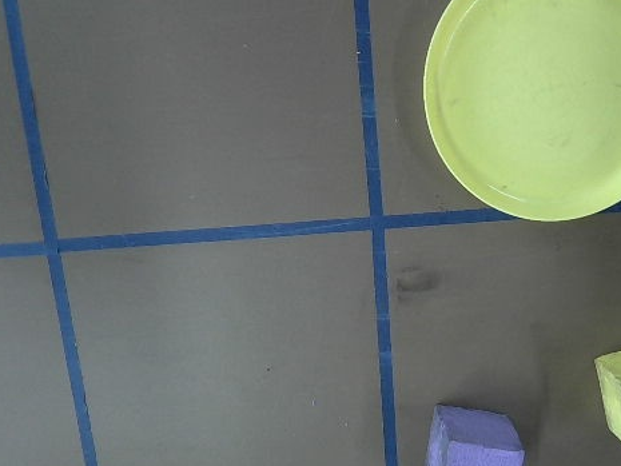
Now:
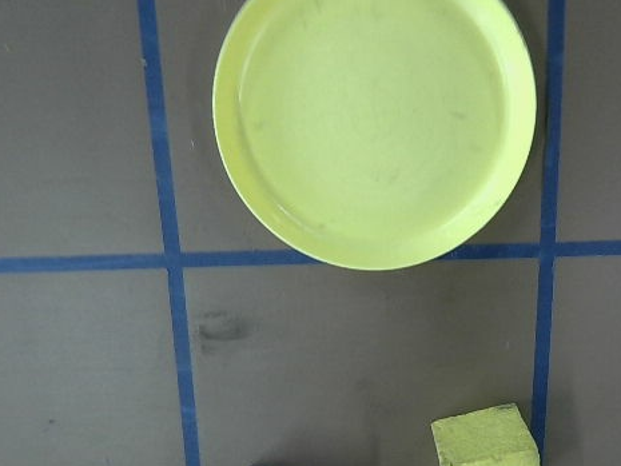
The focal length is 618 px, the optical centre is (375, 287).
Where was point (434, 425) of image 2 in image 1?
[598, 360]
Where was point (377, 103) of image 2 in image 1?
[552, 79]
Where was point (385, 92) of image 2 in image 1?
[559, 70]
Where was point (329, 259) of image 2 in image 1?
[514, 213]
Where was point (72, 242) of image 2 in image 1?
[292, 210]
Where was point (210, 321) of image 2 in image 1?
[406, 274]
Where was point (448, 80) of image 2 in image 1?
[612, 57]
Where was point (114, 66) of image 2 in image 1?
[332, 58]
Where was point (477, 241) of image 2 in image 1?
out of view
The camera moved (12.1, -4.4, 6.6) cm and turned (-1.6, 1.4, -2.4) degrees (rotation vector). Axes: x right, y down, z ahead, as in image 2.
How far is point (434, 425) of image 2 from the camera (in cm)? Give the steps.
Match in image 1: (598, 360)
Lens distortion: small
Corrected for the turn = (598, 360) rotated by (1.6, -1.4, 2.4) degrees = (578, 351)
Parallax in x = 578 − 434 = 144 px
Pixels from centre = 578 − 375 = 203 px
Depth = (focal length × move right − pixels from centre × move ahead) / parallax = (618 × 12.1 − 203 × 6.6) / 144 = (7477.8 − 1339.8) / 144 = 6138 / 144 = 42.6 cm
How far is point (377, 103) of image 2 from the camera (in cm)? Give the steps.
Match in image 1: (552, 79)
Lens distortion: small
Corrected for the turn = (552, 79) rotated by (1.6, -1.4, 2.4) degrees = (546, 68)
Parallax in x = 546 − 377 = 169 px
Pixels from centre = 546 − 375 = 171 px
Depth = (focal length × move right − pixels from centre × move ahead) / parallax = (618 × 12.1 − 171 × 6.6) / 169 = (7477.8 − 1128.6) / 169 = 6349.2 / 169 = 37.6 cm
